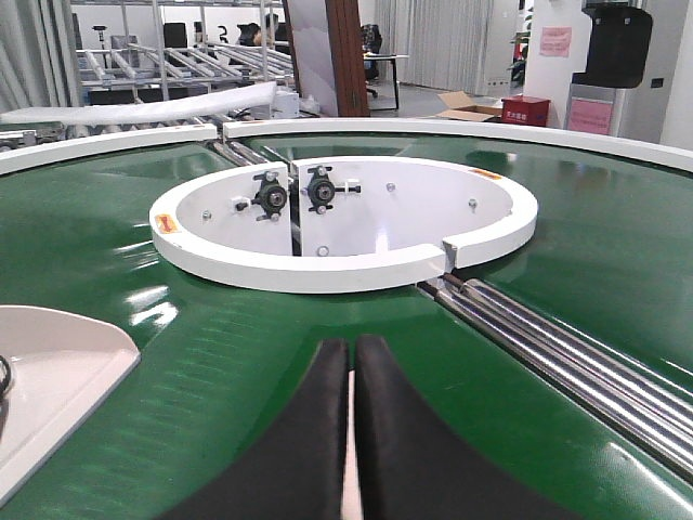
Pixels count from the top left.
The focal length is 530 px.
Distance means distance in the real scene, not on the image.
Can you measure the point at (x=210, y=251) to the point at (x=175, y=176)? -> about 563 mm
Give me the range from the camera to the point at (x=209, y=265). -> about 685 mm
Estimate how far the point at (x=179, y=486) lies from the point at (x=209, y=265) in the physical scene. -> about 331 mm
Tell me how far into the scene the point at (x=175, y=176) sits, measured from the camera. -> about 1197 mm
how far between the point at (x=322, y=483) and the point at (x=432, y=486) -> about 13 mm
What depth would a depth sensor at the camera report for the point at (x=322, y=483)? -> about 66 mm
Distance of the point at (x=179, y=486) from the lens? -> about 393 mm
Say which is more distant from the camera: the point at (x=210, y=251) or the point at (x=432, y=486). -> the point at (x=210, y=251)
